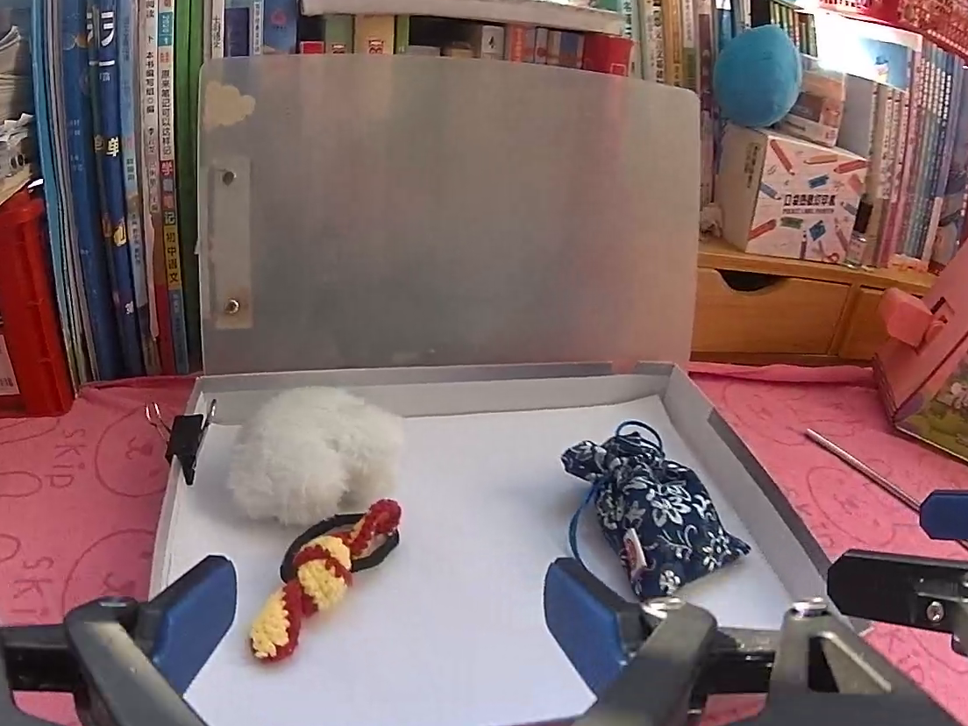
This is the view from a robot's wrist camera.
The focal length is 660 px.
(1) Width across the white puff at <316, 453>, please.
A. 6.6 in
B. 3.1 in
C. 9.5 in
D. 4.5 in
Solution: B
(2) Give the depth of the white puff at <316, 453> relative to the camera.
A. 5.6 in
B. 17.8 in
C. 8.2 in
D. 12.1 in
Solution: D
